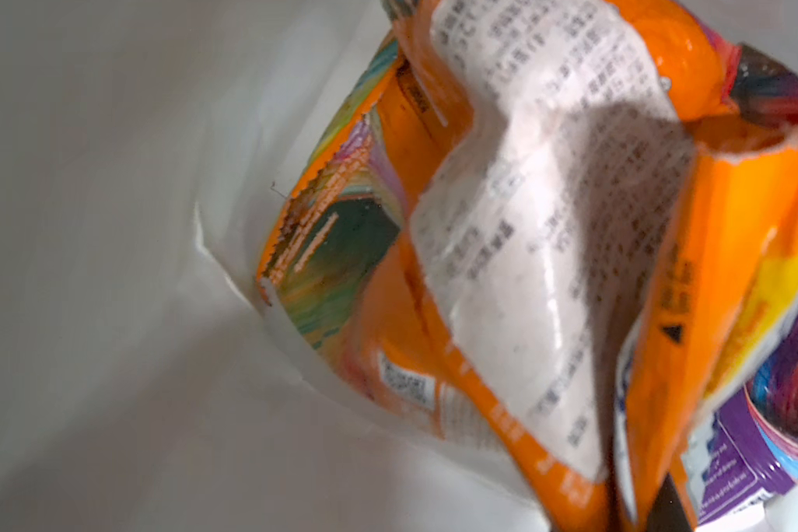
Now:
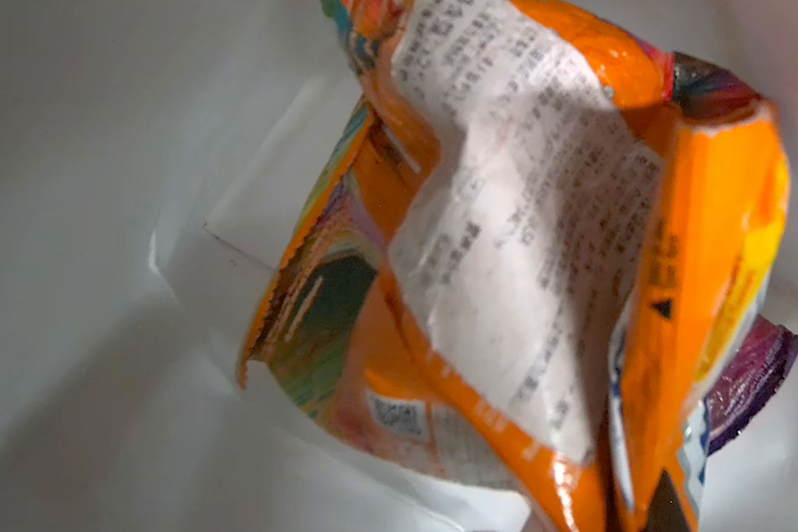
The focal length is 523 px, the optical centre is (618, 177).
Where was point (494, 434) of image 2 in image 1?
moved
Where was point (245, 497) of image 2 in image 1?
[276, 523]
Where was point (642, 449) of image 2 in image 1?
moved
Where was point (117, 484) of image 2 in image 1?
[130, 505]
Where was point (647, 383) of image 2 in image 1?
moved
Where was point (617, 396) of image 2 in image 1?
moved
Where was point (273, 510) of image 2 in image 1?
out of view
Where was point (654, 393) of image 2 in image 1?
moved
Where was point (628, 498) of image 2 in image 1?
moved
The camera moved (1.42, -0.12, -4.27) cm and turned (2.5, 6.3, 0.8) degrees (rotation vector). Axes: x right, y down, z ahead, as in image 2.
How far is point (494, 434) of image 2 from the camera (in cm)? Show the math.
Same point in image 1: it moved, so can't triangulate
Estimated depth ≈ 7.6 cm
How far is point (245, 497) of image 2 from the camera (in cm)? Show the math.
Same point in image 1: (276, 523)
Lens distortion: small, but non-square pixels can throw off triangulation
Estimated depth ≈ 17.5 cm
